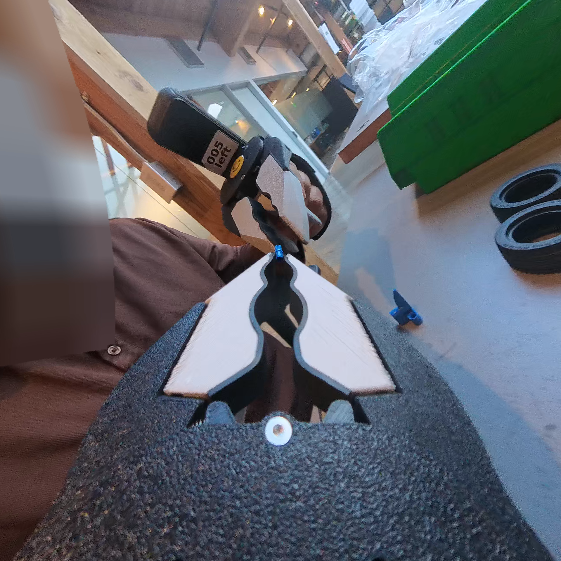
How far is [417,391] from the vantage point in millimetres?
64

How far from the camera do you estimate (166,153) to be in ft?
2.441

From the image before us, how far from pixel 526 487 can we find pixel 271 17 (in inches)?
263.84

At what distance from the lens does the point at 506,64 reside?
7.81 inches

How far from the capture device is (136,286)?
0.312 meters

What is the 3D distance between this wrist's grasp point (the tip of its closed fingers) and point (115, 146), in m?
0.954

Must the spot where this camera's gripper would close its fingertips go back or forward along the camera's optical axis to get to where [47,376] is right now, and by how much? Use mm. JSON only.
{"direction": "forward", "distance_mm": 69}

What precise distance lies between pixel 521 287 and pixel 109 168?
12.826ft

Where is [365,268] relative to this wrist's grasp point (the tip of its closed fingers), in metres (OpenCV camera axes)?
(0.106, -0.001, 0.140)

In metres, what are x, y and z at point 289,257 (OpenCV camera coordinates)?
(0.005, -0.013, 0.129)

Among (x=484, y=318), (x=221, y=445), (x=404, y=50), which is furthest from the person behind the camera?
(x=404, y=50)

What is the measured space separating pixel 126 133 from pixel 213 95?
12.423 ft

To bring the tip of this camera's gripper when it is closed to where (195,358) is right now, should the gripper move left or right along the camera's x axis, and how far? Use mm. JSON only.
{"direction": "left", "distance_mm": 26}

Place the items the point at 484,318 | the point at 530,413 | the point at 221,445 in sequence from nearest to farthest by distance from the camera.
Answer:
1. the point at 221,445
2. the point at 530,413
3. the point at 484,318

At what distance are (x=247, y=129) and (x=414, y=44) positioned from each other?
166.25 inches

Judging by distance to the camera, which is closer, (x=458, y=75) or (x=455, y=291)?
(x=455, y=291)

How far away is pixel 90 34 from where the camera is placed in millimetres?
693

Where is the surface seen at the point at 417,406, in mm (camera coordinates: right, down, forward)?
(35, 32, 60)

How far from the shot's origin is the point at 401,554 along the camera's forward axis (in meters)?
0.037

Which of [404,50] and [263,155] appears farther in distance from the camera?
[404,50]

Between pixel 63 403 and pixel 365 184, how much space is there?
0.581 meters

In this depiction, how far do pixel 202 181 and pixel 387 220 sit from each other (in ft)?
2.116

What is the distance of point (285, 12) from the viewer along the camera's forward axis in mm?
4559

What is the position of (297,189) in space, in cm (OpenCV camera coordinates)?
(1.2, -6.8, 17.6)

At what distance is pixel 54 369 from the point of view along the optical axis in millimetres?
226

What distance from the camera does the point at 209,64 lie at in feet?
11.908
